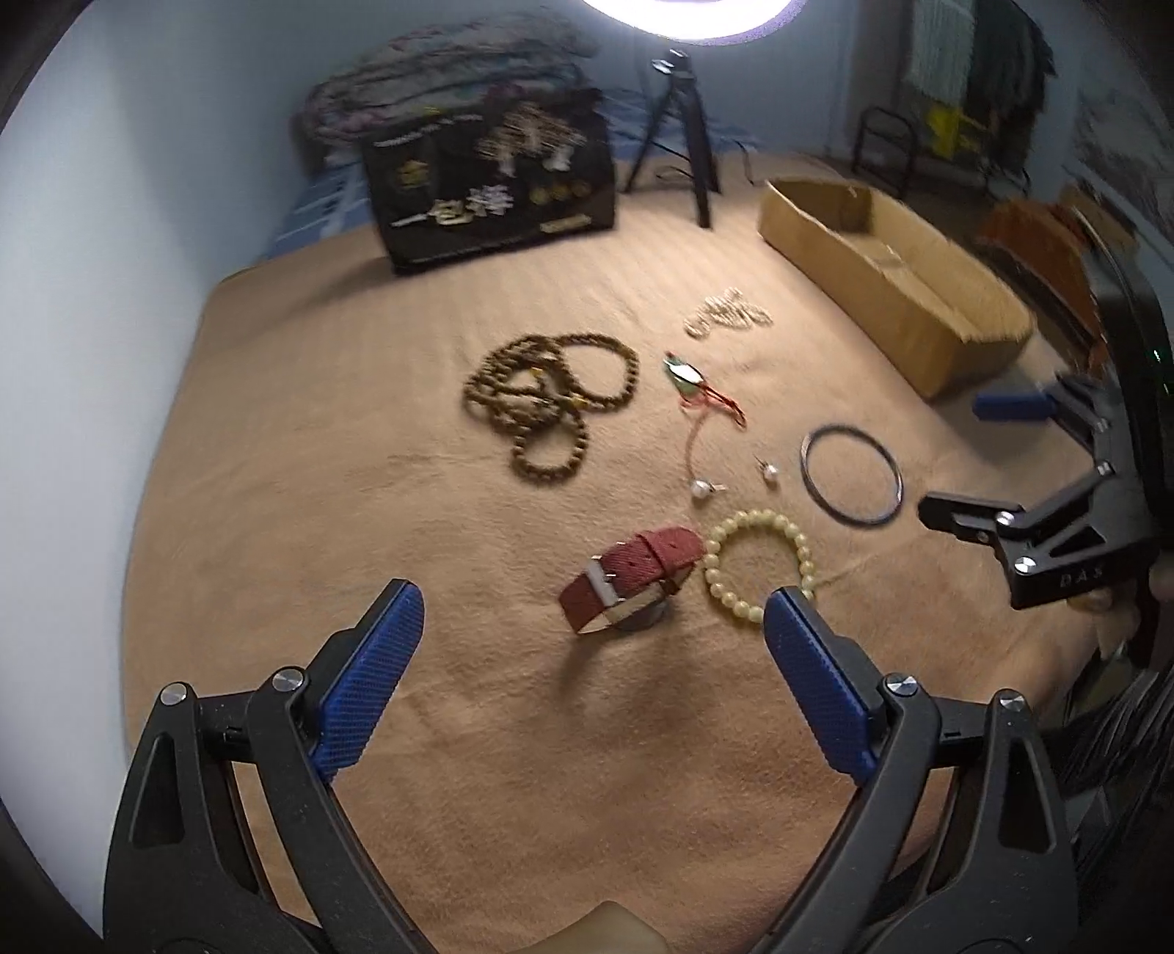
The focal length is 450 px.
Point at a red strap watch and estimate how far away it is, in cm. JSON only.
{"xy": [650, 568], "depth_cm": 16.3}
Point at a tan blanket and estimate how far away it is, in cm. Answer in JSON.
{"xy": [540, 773], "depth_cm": 16.2}
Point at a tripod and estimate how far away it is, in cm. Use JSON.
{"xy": [682, 94], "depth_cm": 35.2}
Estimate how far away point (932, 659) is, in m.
0.17
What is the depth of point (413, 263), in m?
0.39
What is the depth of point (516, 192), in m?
0.37
